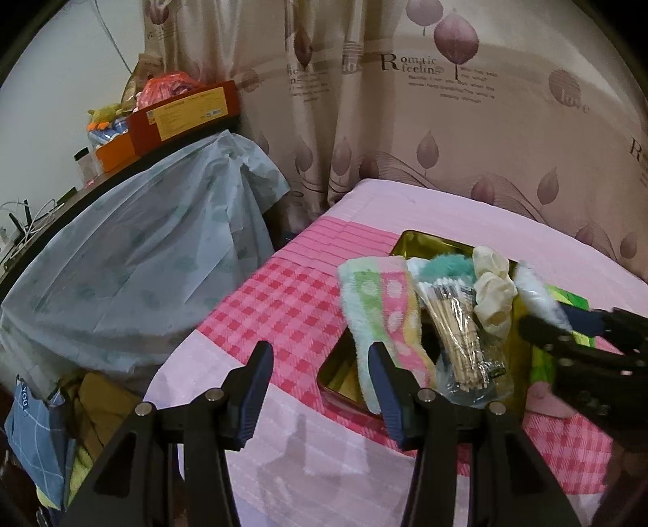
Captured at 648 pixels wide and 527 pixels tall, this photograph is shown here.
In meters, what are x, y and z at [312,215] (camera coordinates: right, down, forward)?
(-0.018, -0.171, 0.656)

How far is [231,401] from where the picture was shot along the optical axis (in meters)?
0.073

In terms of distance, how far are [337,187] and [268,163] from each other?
12.05 inches

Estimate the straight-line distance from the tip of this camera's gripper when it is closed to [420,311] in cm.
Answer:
10.3

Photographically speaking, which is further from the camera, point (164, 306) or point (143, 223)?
point (164, 306)

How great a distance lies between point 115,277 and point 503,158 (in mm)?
917

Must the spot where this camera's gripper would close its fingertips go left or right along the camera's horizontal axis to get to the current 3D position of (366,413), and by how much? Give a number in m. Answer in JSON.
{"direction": "right", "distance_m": 0.033}

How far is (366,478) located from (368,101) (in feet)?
2.020

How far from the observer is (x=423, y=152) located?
17.83 inches

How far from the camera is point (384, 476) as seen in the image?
147 millimetres

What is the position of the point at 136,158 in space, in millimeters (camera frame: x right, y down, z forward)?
(-465, -305, 449)

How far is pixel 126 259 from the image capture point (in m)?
0.490

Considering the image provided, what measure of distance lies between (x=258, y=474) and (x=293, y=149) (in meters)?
0.717

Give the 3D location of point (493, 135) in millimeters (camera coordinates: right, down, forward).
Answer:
(337, -277, 332)

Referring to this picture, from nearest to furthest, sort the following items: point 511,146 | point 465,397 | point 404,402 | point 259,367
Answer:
point 404,402
point 259,367
point 465,397
point 511,146

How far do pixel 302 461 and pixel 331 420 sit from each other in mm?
45

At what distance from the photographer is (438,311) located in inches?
7.00

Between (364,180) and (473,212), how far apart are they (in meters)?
0.259

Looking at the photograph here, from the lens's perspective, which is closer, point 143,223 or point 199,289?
point 143,223

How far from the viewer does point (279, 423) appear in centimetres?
19.2

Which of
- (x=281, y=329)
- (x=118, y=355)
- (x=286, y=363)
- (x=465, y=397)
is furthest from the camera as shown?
(x=118, y=355)

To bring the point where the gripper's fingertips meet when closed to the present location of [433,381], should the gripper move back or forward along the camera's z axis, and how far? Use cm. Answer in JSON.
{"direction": "forward", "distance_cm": 2.7}

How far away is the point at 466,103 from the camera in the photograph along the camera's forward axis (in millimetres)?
321

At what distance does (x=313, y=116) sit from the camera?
47.7cm

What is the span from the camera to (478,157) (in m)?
0.384

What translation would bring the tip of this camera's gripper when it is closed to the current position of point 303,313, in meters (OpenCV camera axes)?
(-0.018, 0.005, 0.150)

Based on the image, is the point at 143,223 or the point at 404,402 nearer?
the point at 404,402
